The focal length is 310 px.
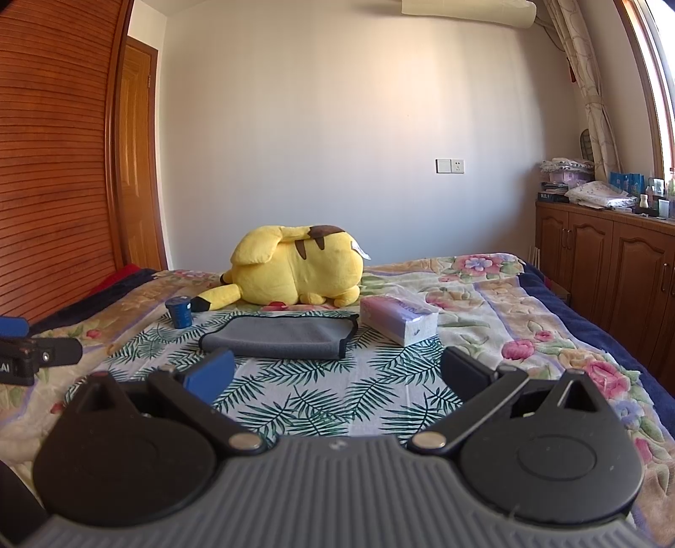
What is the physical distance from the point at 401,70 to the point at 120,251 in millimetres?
1785

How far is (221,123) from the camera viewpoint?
1764 mm

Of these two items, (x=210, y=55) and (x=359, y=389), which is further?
(x=210, y=55)

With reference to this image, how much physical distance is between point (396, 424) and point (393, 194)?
1.594 m

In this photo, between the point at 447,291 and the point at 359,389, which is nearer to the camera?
the point at 359,389

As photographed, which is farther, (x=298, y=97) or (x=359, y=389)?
(x=298, y=97)

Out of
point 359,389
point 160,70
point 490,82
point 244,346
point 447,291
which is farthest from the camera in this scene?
point 160,70

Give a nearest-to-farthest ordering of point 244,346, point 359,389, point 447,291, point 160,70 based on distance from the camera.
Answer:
1. point 359,389
2. point 244,346
3. point 447,291
4. point 160,70

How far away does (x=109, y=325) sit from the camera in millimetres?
677

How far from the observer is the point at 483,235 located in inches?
70.03

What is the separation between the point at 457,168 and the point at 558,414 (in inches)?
74.46

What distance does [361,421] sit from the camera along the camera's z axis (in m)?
0.377

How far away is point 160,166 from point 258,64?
0.982 m

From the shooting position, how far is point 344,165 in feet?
5.826

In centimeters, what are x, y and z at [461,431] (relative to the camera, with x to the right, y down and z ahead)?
(2.7, 3.5, 6.0)

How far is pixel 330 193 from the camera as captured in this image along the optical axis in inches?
72.08

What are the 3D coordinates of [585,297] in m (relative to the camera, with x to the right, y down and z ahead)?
(1.217, 0.107, 1.192)

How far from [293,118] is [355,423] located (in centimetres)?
180.8

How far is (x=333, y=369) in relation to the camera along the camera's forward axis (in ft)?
1.666

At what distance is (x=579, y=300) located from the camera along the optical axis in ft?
4.089

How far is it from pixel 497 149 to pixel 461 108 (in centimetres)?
33.4

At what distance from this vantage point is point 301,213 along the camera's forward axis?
1.883m

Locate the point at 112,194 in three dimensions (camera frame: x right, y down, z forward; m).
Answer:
(-0.849, -0.305, 0.915)
